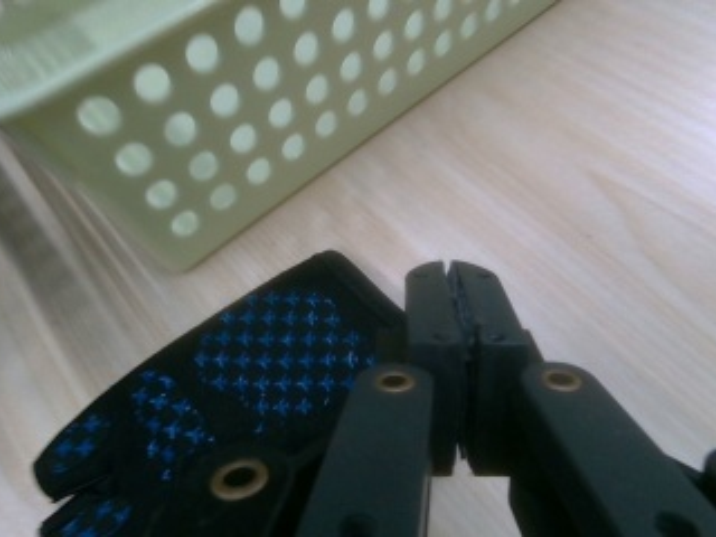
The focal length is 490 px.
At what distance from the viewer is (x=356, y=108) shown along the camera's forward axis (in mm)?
182

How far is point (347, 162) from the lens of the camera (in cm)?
19.7

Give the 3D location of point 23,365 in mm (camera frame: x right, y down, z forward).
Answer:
(-113, 33, 175)

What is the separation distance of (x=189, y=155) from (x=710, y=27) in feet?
0.753

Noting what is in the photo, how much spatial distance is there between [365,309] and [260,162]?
64 millimetres

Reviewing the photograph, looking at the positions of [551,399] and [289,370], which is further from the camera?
[289,370]

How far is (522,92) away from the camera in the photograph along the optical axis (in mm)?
202

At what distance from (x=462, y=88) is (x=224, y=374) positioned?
15.3 centimetres

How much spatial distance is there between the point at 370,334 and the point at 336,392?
2.1 cm

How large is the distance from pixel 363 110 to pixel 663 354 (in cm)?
13.3

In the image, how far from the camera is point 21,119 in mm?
111

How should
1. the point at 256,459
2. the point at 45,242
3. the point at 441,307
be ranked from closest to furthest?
the point at 256,459 → the point at 441,307 → the point at 45,242

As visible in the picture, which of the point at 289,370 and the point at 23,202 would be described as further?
the point at 23,202

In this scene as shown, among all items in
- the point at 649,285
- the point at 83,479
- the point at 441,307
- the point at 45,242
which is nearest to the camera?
the point at 441,307

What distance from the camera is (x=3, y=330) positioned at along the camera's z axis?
18.4cm

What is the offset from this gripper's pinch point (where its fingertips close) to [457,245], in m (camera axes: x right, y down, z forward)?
(0.017, -0.015, 0.059)

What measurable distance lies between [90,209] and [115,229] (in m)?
0.017

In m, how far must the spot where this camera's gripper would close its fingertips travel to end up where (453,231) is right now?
0.067

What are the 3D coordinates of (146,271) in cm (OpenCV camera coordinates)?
(-7.7, 0.1, 18.6)

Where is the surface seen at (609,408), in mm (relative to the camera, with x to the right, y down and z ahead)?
(33, 18, 61)

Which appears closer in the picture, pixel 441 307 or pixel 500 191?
pixel 441 307

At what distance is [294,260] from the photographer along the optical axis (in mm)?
178

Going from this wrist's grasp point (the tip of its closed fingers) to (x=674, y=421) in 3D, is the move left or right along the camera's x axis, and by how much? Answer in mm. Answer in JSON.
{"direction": "right", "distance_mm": 71}

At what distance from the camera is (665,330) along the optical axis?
0.469 ft

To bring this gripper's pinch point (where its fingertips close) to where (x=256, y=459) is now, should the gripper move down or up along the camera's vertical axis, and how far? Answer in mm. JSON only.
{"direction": "down", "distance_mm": 16}

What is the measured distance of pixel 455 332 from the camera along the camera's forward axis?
3.04 inches

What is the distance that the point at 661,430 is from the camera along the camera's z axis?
0.129 metres
